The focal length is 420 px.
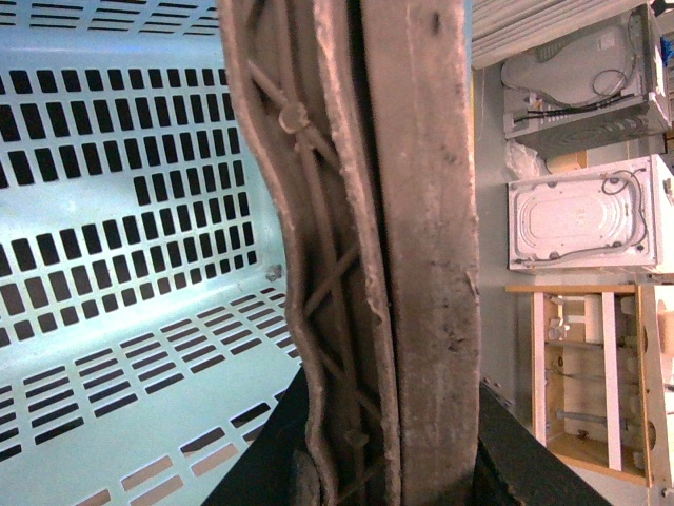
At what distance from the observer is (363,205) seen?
0.230ft

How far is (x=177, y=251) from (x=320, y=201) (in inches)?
11.67

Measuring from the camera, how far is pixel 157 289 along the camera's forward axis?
337mm

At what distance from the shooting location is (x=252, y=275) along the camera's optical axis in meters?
0.363

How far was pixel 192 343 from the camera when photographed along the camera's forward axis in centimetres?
29.9

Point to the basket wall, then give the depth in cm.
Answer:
(126,191), 31.3 cm

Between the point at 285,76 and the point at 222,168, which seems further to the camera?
the point at 222,168

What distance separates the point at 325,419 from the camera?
0.250 feet

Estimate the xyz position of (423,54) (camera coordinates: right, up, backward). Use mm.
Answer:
(14, 32, -66)

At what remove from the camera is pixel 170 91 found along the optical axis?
30.8 centimetres

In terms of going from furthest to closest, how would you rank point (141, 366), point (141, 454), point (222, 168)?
point (222, 168)
point (141, 366)
point (141, 454)

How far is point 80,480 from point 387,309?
229 mm

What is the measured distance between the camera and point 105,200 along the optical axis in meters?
0.305

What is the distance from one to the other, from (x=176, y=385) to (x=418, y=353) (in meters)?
0.237

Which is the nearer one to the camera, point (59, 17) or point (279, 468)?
point (279, 468)

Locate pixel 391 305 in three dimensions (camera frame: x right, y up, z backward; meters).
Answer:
(0.010, -0.008, -0.074)

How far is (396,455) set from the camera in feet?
0.230
